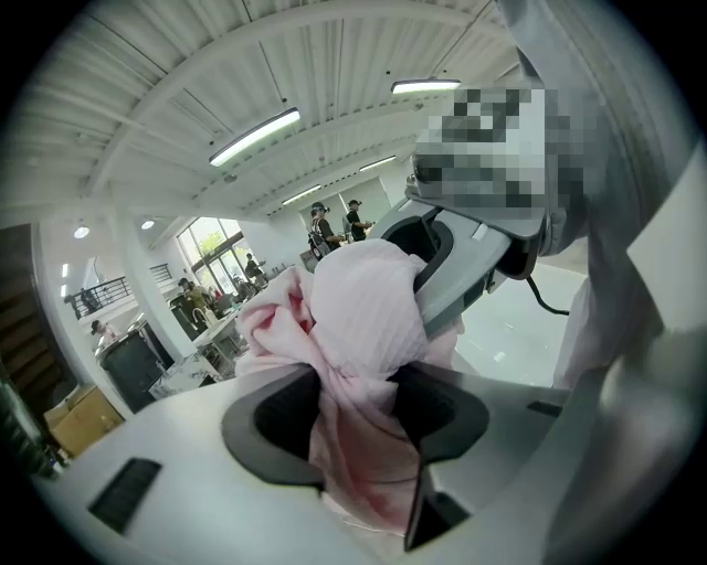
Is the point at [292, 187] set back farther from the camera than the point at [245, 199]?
yes
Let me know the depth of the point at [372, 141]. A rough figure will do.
Its depth is about 3.5 metres.
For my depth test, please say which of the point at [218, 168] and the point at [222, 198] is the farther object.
The farther one is the point at [222, 198].
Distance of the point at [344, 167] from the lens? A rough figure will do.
3.9 metres.
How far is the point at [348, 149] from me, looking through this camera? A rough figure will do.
3.4 metres, roughly.
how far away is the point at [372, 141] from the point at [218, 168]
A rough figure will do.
Roughly 3.5 metres in a straight line.
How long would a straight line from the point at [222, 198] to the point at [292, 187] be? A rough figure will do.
approx 1.8 metres
